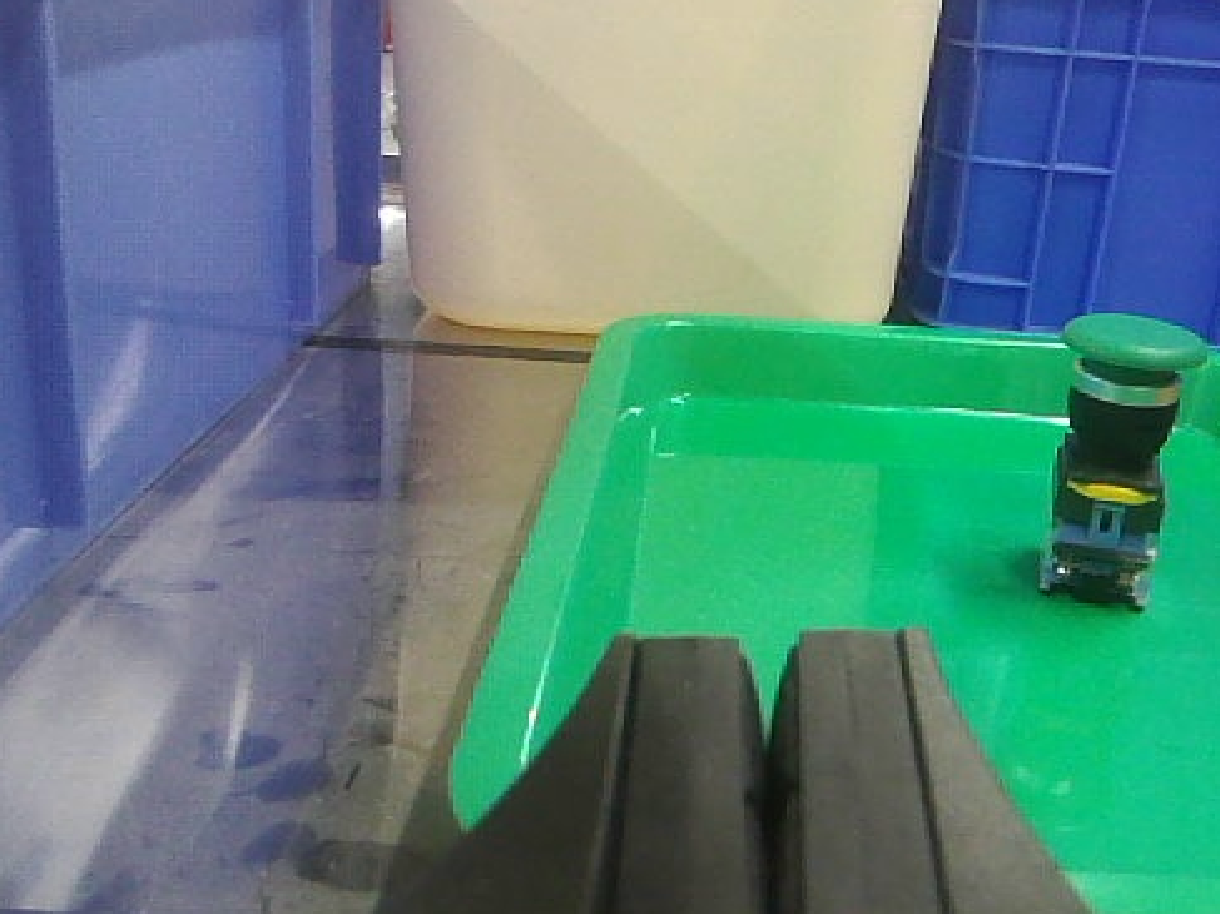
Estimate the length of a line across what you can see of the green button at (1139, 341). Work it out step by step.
Actual span ≈ 3.6 cm
Endpoints: (1065, 341), (1203, 341)
Span in the image = 1203 - 1065 = 138 px
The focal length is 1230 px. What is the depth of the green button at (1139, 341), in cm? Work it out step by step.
Distance from the camera = focal length · actual span / span in the image = 1230 · 3.6 / 138 = 32.1 cm
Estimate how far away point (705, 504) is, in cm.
39.2
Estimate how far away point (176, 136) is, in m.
0.353
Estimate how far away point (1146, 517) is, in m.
0.329
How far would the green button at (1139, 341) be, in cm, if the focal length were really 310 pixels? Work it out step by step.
Distance from the camera = focal length · actual span / span in the image = 310 · 3.6 / 138 = 8.1 cm
